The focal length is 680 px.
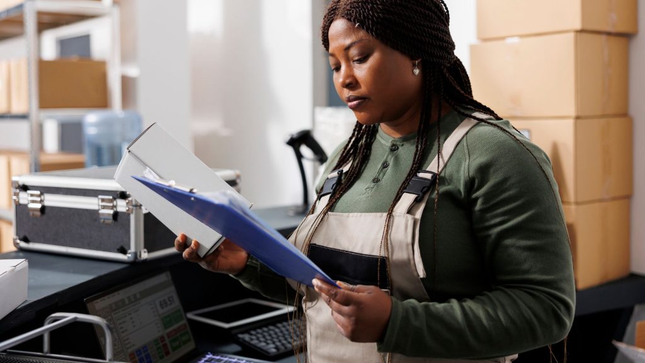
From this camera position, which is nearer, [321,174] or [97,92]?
[321,174]

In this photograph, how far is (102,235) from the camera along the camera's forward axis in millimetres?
1664

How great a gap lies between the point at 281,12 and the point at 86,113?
1095 millimetres

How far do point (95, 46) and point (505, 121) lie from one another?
122 inches

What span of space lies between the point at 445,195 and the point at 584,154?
3.97 ft

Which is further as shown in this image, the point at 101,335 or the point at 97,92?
the point at 97,92

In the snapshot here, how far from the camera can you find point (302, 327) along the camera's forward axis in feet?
4.32

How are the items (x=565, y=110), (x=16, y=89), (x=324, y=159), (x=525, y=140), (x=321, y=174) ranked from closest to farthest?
(x=525, y=140), (x=321, y=174), (x=565, y=110), (x=324, y=159), (x=16, y=89)

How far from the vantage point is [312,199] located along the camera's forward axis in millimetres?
3023

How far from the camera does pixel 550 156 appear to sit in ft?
7.02

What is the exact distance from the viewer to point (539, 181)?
1.01m

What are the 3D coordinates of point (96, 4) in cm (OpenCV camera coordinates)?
(-112, -88, 336)

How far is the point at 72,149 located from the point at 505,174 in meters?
3.58

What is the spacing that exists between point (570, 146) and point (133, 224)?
1314mm

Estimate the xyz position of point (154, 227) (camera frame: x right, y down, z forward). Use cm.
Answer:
(-42, 11, 169)

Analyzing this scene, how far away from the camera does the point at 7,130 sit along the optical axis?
4.80 metres

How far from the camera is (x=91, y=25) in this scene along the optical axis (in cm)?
368

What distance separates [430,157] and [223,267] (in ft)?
1.45

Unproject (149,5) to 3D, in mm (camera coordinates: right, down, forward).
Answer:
(-867, -880, 3402)

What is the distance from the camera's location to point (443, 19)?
1.16 m

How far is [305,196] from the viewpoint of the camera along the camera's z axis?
2740mm

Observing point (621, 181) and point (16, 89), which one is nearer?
point (621, 181)

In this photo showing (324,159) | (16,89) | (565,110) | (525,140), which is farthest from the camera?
(16,89)
